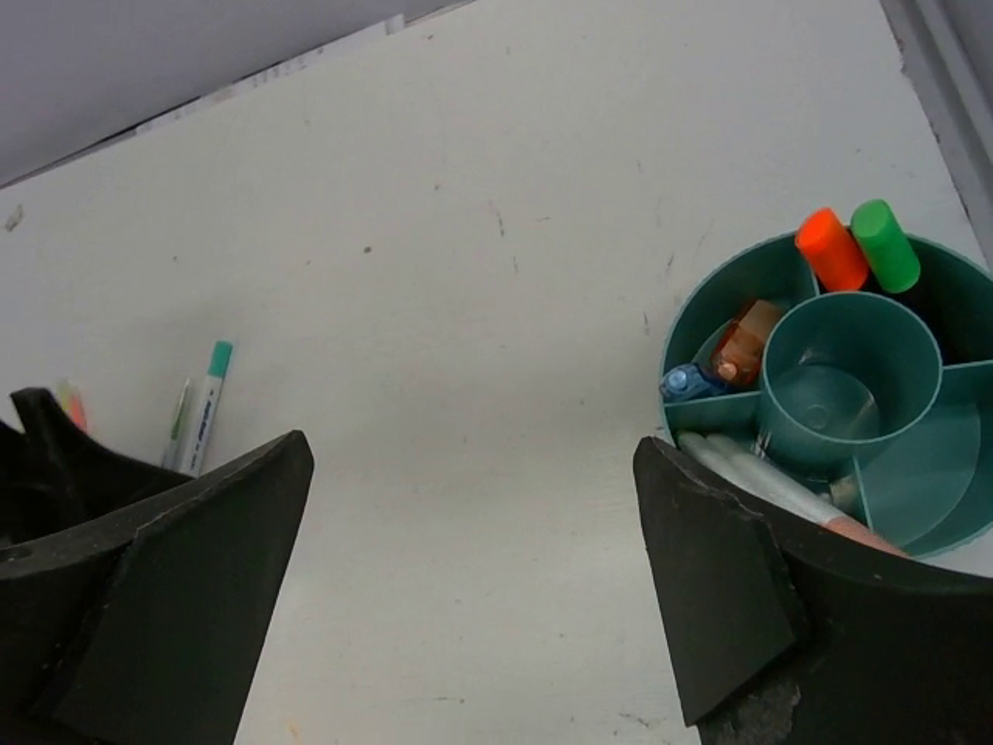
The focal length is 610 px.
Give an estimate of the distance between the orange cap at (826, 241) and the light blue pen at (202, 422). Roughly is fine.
Measured point to point, the orange cap at (826, 241) and the light blue pen at (202, 422) are 45 centimetres apart.
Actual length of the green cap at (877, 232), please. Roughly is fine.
The overall length of the green cap at (877, 232) works out to 4 centimetres.
